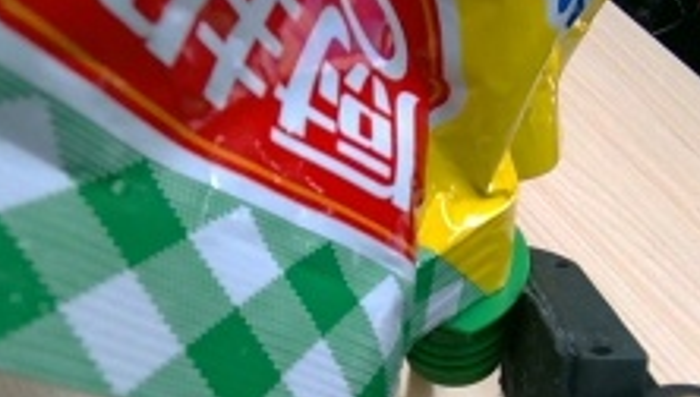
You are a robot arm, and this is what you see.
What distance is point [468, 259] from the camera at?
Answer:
Approx. 7.8 cm
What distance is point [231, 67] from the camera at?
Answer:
Approx. 5.3 cm
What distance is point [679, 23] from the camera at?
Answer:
Approx. 189.8 cm
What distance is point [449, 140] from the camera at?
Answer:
Approx. 7.4 cm
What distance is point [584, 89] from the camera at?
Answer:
Approx. 44.6 cm
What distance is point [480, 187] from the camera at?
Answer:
Approx. 7.6 cm
